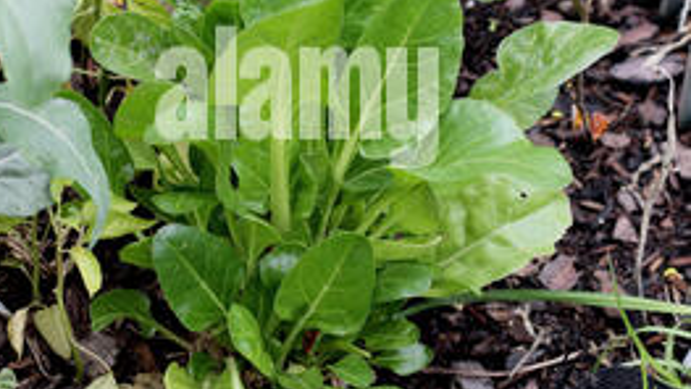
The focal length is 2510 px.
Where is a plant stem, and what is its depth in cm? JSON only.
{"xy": [279, 185], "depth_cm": 155.4}
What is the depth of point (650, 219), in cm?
179.7
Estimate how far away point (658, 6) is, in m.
1.953
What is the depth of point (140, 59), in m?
1.606
